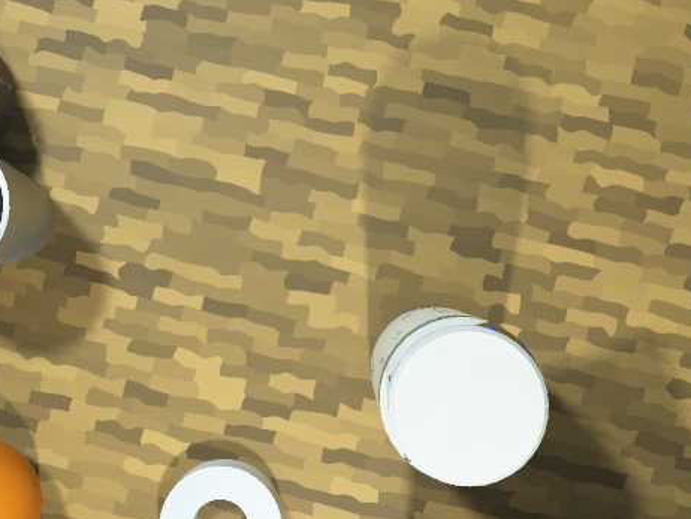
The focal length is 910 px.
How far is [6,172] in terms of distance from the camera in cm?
43.6

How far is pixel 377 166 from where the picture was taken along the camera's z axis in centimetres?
53.1

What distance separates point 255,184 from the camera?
53.0cm

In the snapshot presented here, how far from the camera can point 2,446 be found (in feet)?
1.61

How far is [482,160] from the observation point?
53.1cm

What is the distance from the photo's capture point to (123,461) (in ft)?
1.73

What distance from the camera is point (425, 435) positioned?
37.8cm

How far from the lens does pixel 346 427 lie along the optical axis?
52.9 centimetres

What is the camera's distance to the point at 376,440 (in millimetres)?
529
